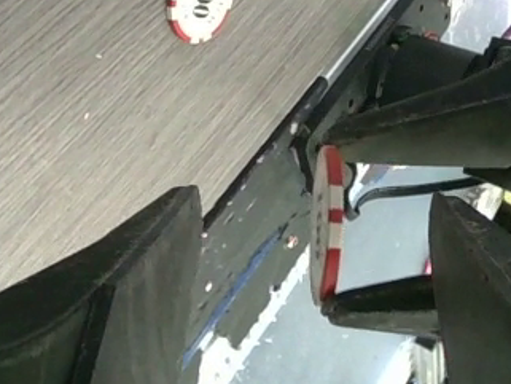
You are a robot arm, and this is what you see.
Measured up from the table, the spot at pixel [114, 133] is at 0 cm.
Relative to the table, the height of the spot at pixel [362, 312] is 14 cm.
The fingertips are 13 cm off the table.
